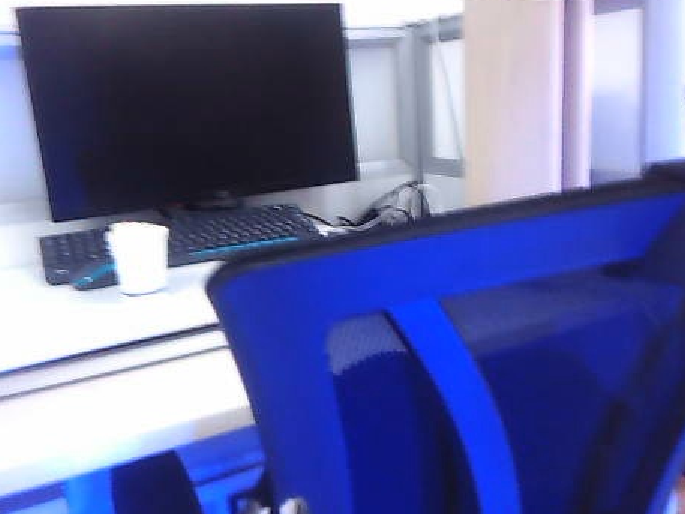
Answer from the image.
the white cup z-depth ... 92.6 cm
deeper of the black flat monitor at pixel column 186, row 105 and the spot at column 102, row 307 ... the black flat monitor at pixel column 186, row 105
